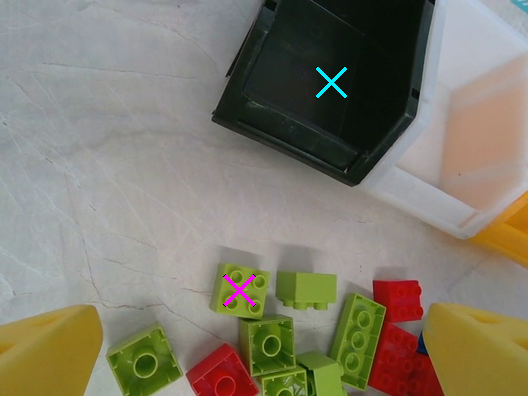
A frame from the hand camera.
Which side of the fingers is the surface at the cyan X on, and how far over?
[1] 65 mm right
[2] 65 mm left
1

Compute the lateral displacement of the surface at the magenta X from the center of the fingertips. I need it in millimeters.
13 mm left.

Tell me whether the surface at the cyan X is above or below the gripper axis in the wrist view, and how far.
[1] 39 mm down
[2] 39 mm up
2

